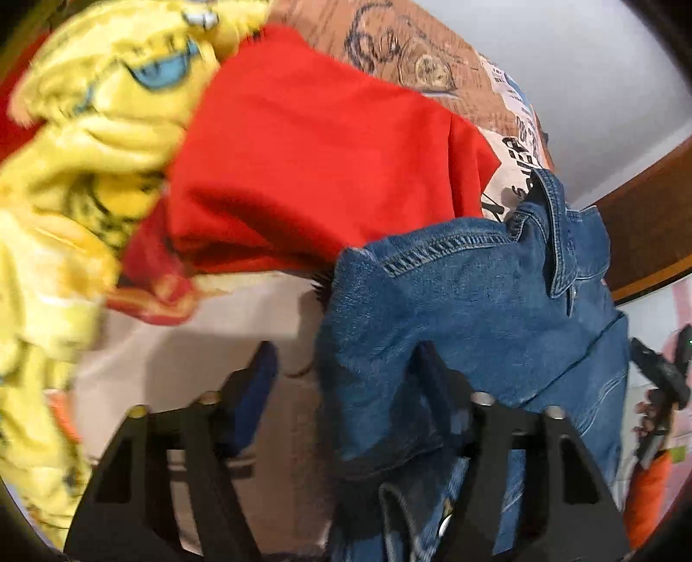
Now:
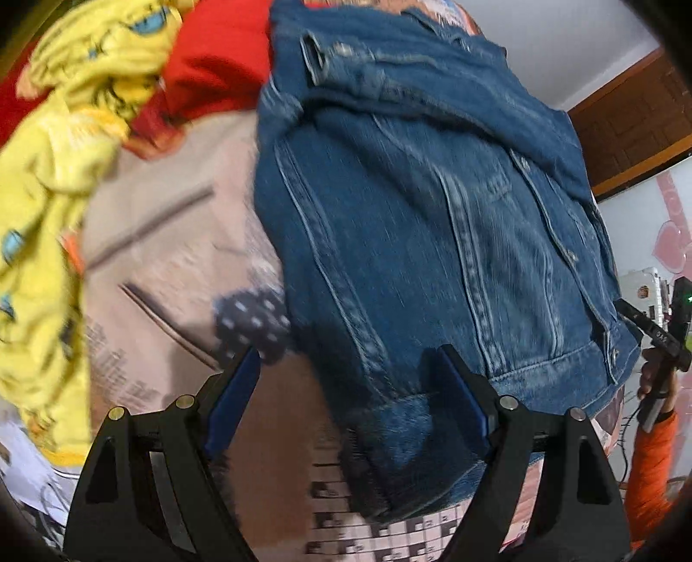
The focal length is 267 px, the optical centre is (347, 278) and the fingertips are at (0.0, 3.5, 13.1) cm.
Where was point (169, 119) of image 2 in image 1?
[177, 254]
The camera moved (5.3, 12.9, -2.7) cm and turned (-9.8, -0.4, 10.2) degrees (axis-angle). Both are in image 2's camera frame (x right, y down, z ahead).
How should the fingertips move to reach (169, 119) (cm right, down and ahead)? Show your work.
Match in image 1: (177, 254)
Lens distortion: too large to triangulate
Estimated depth ~ 17.6 cm
Right of the camera ~ -16.9 cm
Down from the camera ~ -15.0 cm
From the fingertips = (right, down, depth) - fingertips = (-16.9, -15.0, 17.6) - (0.0, 3.5, 13.1) = (-16.9, -18.5, 4.5) cm
Is that point where the fingertips would close? no
